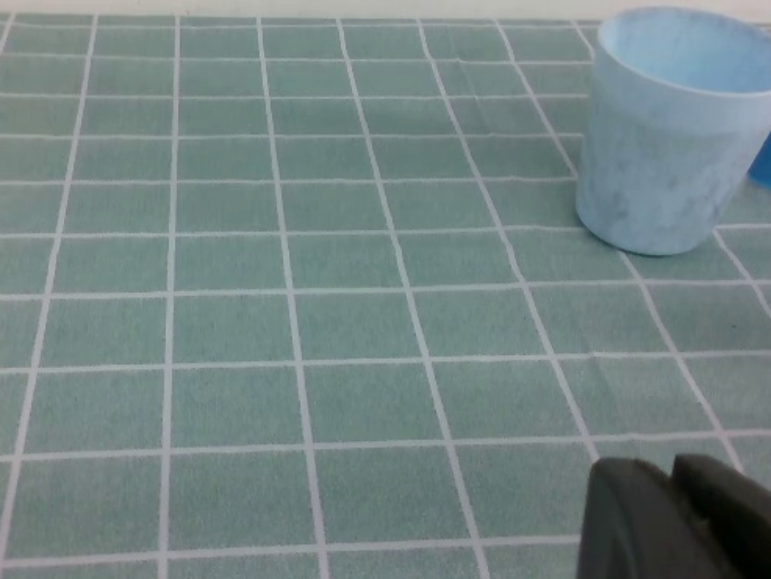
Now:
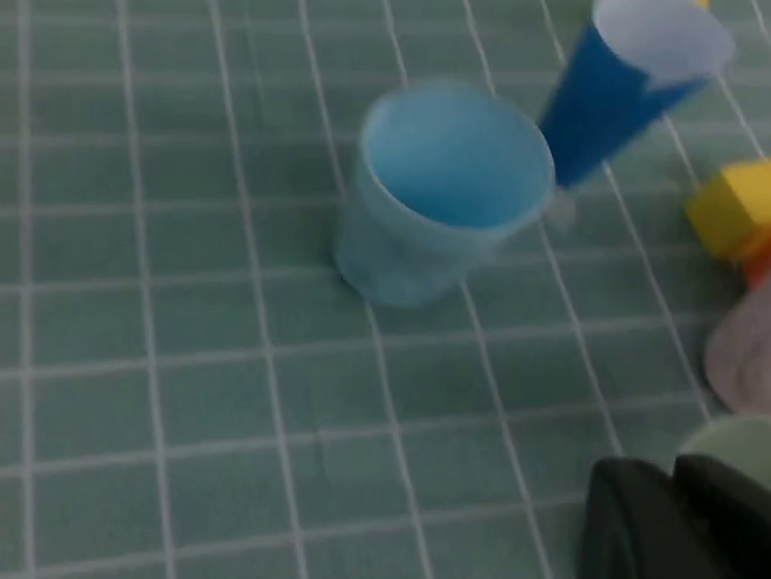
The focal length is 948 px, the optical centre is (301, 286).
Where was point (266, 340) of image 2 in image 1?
[519, 276]
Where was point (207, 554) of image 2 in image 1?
[489, 444]
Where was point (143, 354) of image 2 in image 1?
[398, 283]
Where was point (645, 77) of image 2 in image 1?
out of view
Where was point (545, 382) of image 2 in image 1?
out of view
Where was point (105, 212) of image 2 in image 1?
[349, 183]
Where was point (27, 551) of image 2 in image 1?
[304, 428]
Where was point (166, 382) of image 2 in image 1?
[425, 305]
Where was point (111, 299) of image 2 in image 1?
[363, 243]
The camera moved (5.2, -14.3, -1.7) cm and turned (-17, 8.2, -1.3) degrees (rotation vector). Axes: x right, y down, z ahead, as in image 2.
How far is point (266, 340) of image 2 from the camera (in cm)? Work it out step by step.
In image 1: (519, 276)
Lens distortion: small
Without the rotation = (519, 276) rotated by (17, -8.2, 1.3) degrees = (389, -8)
Disparity in y = -8 − 340 = -348 px
Pixels from centre = -8 − 286 = -294 px
Depth = (focal length × move down − pixels from centre × move ahead) ÷ disparity = (948 × (-14.3) − (-294) × (-1.7)) ÷ (-348) = (-13556.4 − 499.8) ÷ (-348) = -14056.2 ÷ (-348) = 40.4 cm
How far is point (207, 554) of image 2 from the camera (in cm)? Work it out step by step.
In image 1: (489, 444)
Lens distortion: small
Without the rotation = (489, 444) rotated by (17, -8.2, 1.3) degrees = (349, 162)
Disparity in y = 162 − 554 = -392 px
Pixels from centre = 162 − 286 = -124 px
Depth = (focal length × move down − pixels from centre × move ahead) ÷ disparity = (948 × (-14.3) − (-124) × (-1.7)) ÷ (-392) = (-13556.4 − 210.8) ÷ (-392) = -13767.2 ÷ (-392) = 35.1 cm
